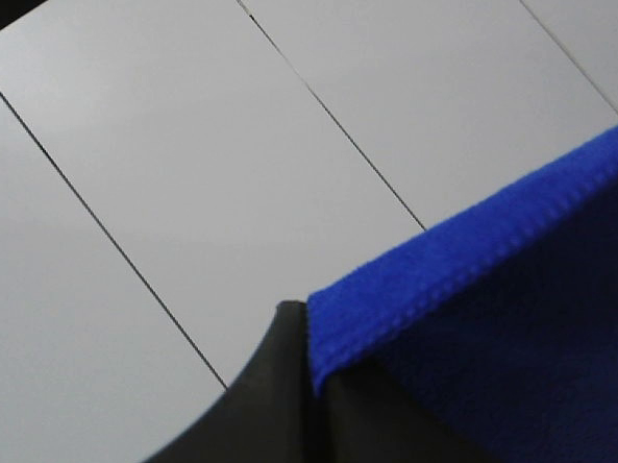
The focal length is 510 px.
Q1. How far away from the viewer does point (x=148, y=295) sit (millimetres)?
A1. 801 mm

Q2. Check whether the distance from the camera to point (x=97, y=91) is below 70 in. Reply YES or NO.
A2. YES

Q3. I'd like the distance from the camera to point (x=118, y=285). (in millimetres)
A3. 797 mm

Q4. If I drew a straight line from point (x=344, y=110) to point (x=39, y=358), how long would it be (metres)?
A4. 0.616 m

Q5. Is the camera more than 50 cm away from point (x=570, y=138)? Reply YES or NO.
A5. YES

